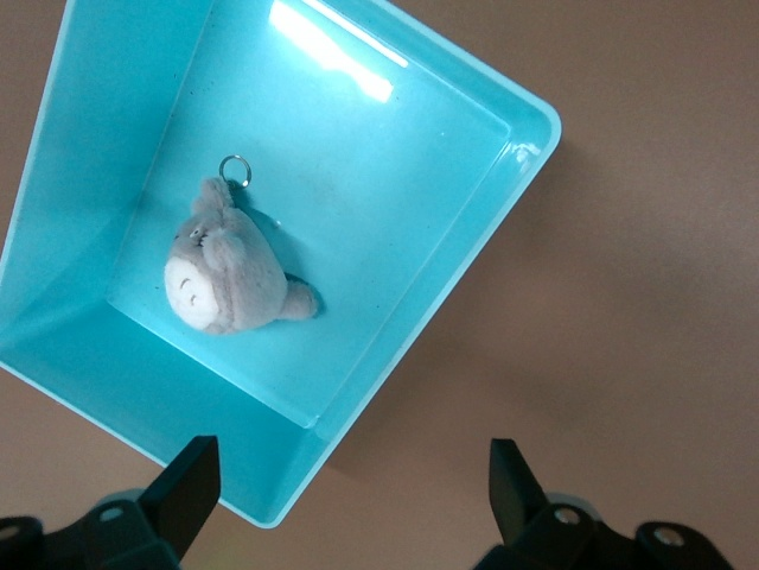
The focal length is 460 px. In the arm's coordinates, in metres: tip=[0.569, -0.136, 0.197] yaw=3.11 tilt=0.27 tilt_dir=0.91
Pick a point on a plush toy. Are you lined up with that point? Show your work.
Plush toy: at (228, 285)
Going straight down, the gripper lands at: (397, 334)
Gap right in the picture ≈ -0.112 m
Gap up in the picture ≈ 0.023 m
Picture right, in the arm's axes = (cos(yaw), sin(yaw)) = (cos(3.11), sin(3.11)) = (-1.000, 0.032)
Picture up, in the arm's axes = (-sin(yaw), cos(yaw)) = (-0.032, -1.000)
Move = gap right × picture right + gap up × picture up = -0.112 × (-1.000, 0.032) + 0.023 × (-0.032, -1.000) = (0.111, -0.027) m
New position = tip + move = (0.569, -0.136) + (0.111, -0.027) = (0.680, -0.163) m
Length of the move = √(0.111² + (-0.027)²) = 0.114 m
Lined up (within 0.02 m)? 0.114 ≥ 0.02, so no
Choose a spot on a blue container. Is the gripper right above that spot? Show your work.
Blue container: at (391, 149)
Going straight down, the gripper lands at: (397, 334)
Gap right in the picture ≈ -0.014 m
Gap up in the picture ≈ 0.106 m
Picture right, in the arm's axes = (cos(yaw), sin(yaw)) = (cos(3.11), sin(3.11)) = (-1.000, 0.032)
Picture up, in the arm's axes = (-sin(yaw), cos(yaw)) = (-0.032, -1.000)
Move = gap right × picture right + gap up × picture up = -0.014 × (-1.000, 0.032) + 0.106 × (-0.032, -1.000) = (0.011, -0.106) m
New position = tip + move = (0.569, -0.136) + (0.011, -0.106) = (0.580, -0.242) m
Length of the move = √(0.011² + (-0.106)²) = 0.107 m
Lined up (within 0.02 m)? 0.107 ≥ 0.02, so no
